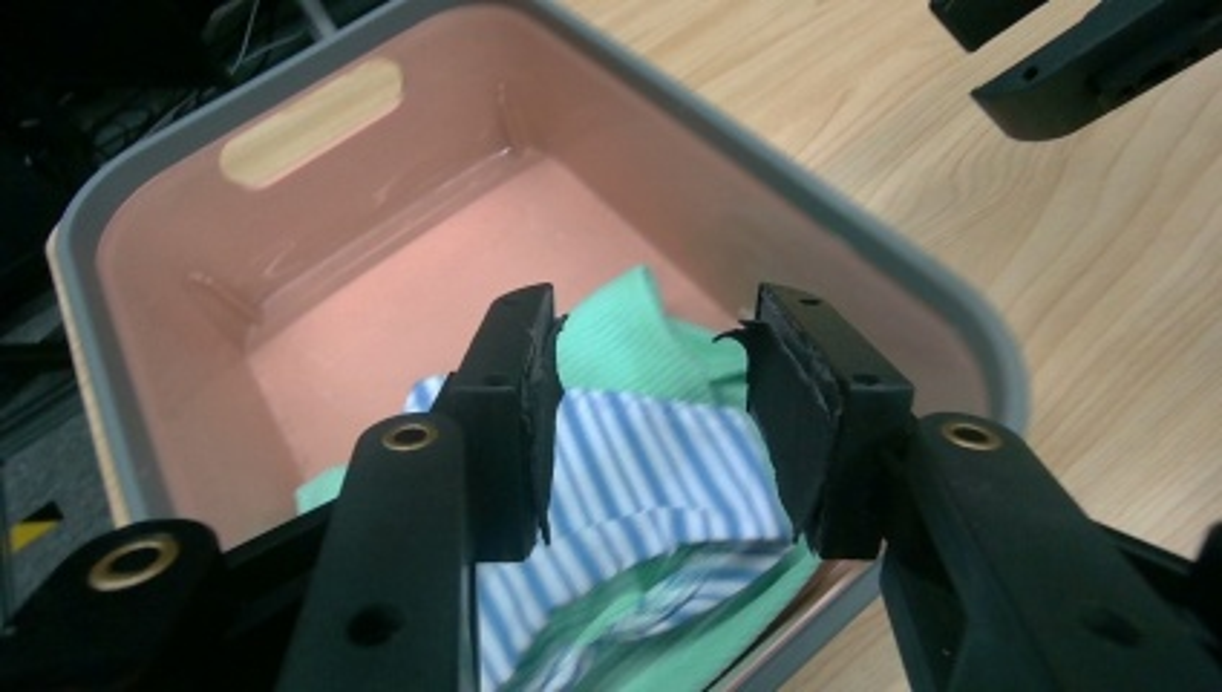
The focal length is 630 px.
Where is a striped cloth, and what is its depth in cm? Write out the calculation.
Location: (664, 482)
Endpoints: (634, 396), (634, 641)
Span in the image = 641 - 396 = 245 px
Real span ≈ 7.7 cm
Distance = focal length × real span / span in the image = 630 × 7.7 / 245 = 19.8 cm
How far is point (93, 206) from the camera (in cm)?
22.4
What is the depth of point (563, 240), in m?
0.29
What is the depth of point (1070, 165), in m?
0.27
